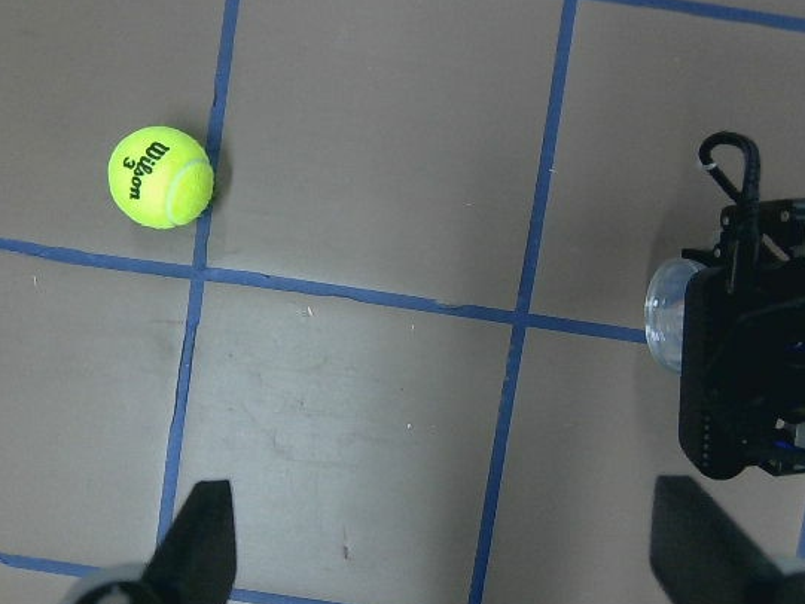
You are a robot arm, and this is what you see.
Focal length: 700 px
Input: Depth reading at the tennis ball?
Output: 437 millimetres
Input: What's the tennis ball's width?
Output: 66 millimetres
